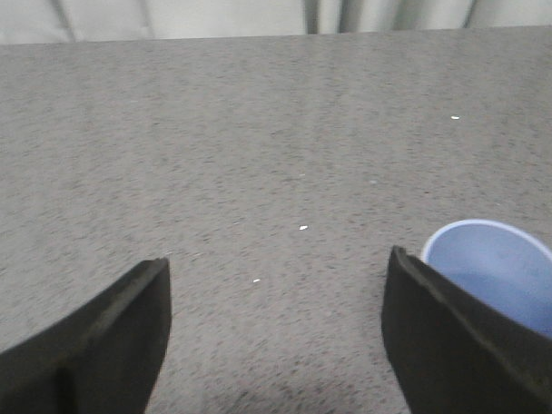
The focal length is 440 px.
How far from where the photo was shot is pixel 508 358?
7.0 cm

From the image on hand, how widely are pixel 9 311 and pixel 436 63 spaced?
1.647ft

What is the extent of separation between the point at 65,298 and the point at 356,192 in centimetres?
25.1

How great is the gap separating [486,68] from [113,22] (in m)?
0.45

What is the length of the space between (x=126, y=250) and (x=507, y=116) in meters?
0.41

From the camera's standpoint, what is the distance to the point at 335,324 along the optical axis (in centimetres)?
32.8

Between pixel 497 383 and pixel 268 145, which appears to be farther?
pixel 268 145

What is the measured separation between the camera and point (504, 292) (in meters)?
0.28

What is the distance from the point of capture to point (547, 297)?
0.25 meters

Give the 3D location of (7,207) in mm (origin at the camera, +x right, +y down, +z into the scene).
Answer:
(-230, 0, 386)

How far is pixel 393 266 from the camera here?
4.36 inches

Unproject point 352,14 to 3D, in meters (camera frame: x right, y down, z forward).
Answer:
(0.102, -0.256, 0.580)

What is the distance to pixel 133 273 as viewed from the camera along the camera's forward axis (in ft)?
0.33

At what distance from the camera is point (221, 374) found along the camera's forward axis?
1.001 feet

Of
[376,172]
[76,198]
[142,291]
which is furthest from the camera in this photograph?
[376,172]

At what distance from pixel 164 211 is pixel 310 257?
0.13 metres

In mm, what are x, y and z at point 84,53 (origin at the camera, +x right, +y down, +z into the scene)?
(-228, -184, 526)

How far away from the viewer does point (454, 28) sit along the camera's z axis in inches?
23.14

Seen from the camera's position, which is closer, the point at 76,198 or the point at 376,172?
the point at 76,198

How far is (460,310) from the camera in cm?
8.4

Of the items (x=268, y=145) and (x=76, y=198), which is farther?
(x=268, y=145)

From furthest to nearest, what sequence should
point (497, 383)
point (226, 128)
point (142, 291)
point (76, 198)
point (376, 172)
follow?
point (226, 128) > point (376, 172) > point (76, 198) > point (142, 291) > point (497, 383)

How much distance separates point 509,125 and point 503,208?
0.386 feet
